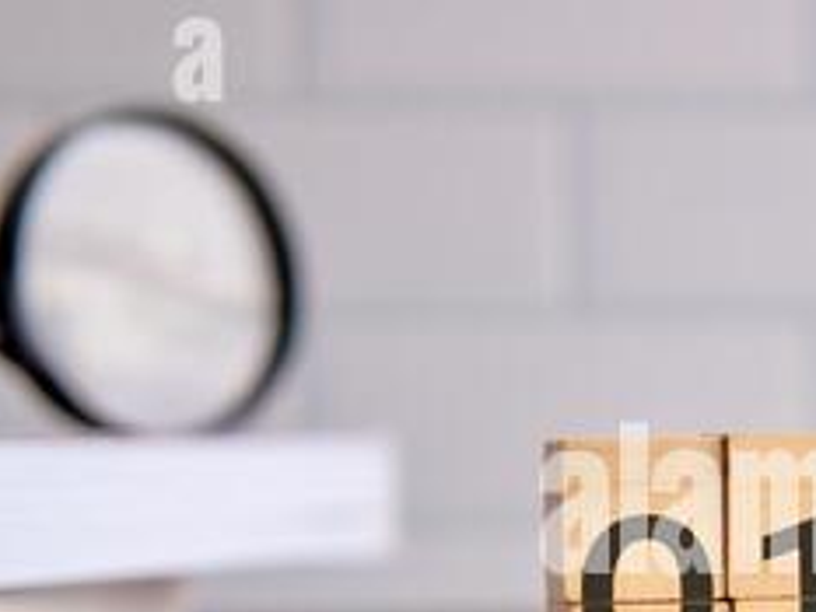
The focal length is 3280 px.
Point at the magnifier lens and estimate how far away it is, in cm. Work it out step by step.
Position in the image: (148, 278)
Edges: (99, 124), (194, 424)
Span in the image = √((194 - 99)² + (424 - 124)²) = 315 px
Actual span ≈ 7.7 cm
Depth = focal length × actual span / span in the image = 3280 × 7.7 / 315 = 80.2 cm
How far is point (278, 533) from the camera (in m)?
0.785
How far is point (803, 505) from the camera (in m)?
0.545
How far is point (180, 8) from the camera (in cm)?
95.4
